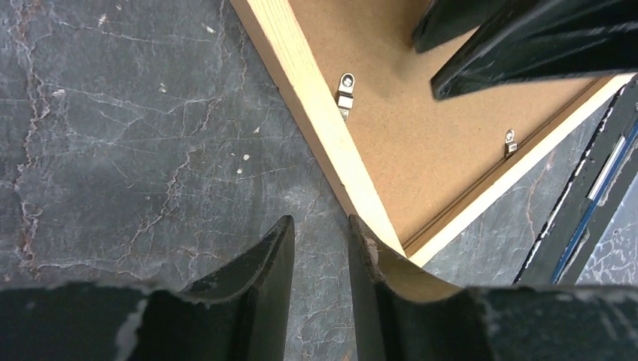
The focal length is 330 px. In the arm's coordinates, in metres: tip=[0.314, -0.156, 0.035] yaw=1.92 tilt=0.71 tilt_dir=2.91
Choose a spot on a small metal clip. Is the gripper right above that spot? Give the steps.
Small metal clip: pixel (510, 144)
Going straight down, the gripper lands at: (298, 202)
Offset right in the picture ≈ 0.156 m
Offset up in the picture ≈ 0.018 m
Picture right, in the arm's axes = (cos(yaw), sin(yaw)) = (cos(1.92), sin(1.92)) = (-0.342, 0.940)
Picture up, in the arm's axes = (-sin(yaw), cos(yaw)) = (-0.940, -0.342)
Move = offset right × picture right + offset up × picture up = 0.156 × (-0.342, 0.940) + 0.018 × (-0.940, -0.342) = (-0.070, 0.140) m
Goal = tip + move = (0.314, -0.156) + (-0.070, 0.140) = (0.244, -0.016) m
Length of the move = √((-0.070)² + 0.140²) = 0.157 m
Lined up (within 0.02 m)? 0.157 ≥ 0.02, so no
